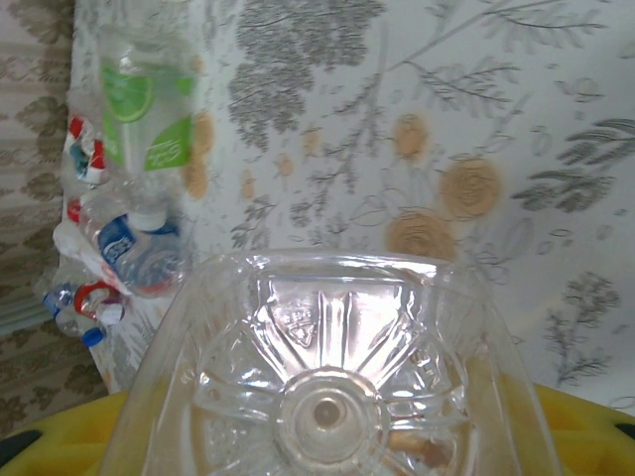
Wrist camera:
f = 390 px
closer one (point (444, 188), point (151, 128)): point (444, 188)
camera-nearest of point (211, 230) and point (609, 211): point (609, 211)
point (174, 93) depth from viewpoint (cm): 29.2
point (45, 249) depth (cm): 72.3
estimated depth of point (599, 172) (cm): 14.1
